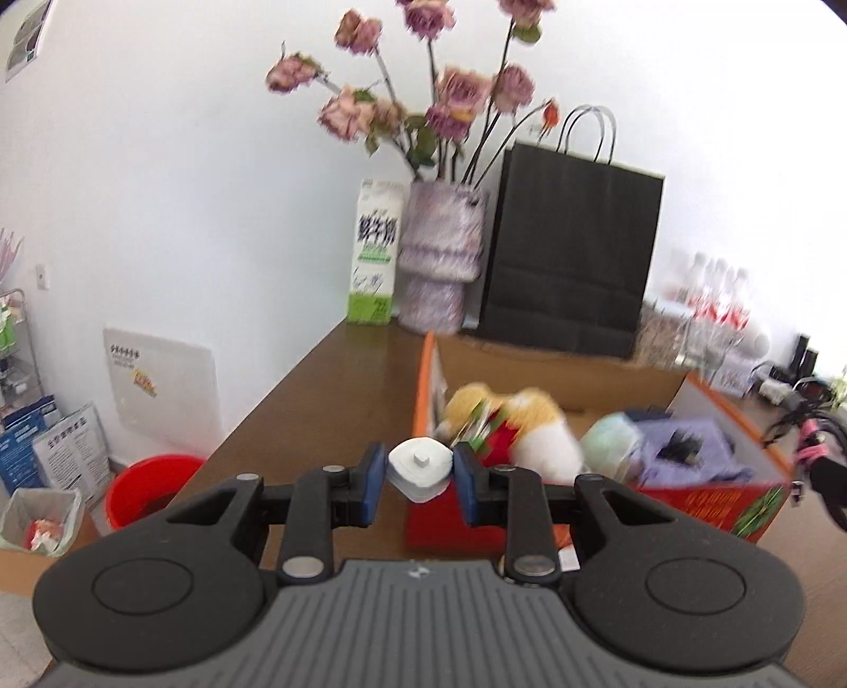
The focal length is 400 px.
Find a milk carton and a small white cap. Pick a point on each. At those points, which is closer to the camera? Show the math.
Milk carton: pixel (374, 254), depth ≈ 61.3 cm
Small white cap: pixel (421, 469), depth ≈ 13.1 cm
Depths: 13.1 < 61.3
Answer: small white cap
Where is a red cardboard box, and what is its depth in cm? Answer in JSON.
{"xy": [704, 500], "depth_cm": 20.4}
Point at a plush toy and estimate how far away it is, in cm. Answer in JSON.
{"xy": [535, 429], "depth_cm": 29.9}
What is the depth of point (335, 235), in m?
0.707
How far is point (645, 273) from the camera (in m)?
0.541
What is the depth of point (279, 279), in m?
0.750
